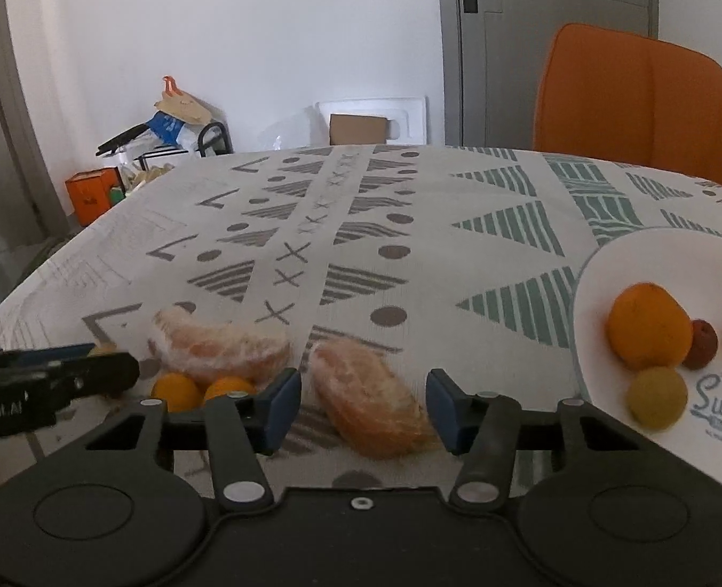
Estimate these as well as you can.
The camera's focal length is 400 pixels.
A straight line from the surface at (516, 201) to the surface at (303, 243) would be 0.16 metres long.
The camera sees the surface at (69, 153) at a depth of 1.96 metres.
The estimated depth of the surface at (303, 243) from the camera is 0.26 metres.
